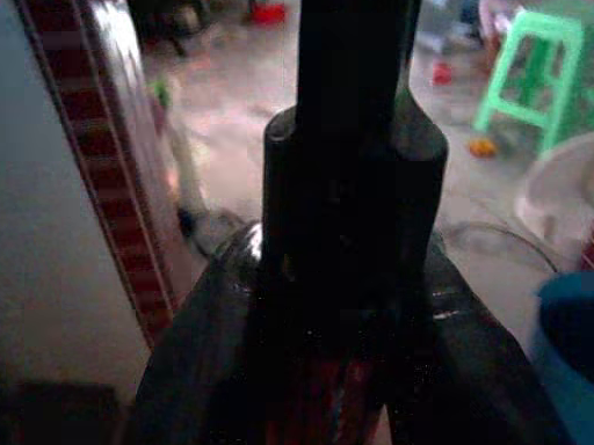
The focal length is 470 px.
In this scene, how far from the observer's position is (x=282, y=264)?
68mm

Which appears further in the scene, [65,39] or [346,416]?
[65,39]

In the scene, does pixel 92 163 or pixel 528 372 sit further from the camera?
pixel 92 163

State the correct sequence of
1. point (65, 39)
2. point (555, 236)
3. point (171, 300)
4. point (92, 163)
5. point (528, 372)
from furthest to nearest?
point (555, 236) → point (171, 300) → point (92, 163) → point (65, 39) → point (528, 372)

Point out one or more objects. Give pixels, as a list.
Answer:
- green stool [545, 67]

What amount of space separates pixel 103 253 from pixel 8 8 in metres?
0.334

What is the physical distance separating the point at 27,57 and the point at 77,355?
0.547 metres

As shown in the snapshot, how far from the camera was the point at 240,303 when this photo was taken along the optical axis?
0.067 metres

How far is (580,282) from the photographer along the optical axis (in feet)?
2.825

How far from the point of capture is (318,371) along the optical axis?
72 millimetres

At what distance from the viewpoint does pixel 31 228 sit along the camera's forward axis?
0.643 metres

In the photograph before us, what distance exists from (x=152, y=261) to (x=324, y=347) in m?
0.660

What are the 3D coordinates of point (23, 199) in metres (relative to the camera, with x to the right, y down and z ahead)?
(-0.359, -0.030, 0.612)

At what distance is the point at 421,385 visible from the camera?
0.065 m

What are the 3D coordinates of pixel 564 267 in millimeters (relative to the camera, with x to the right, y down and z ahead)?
(660, 110, 1180)

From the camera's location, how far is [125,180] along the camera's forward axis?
59.8cm

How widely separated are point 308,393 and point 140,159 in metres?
0.608

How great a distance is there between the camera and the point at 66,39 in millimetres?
485
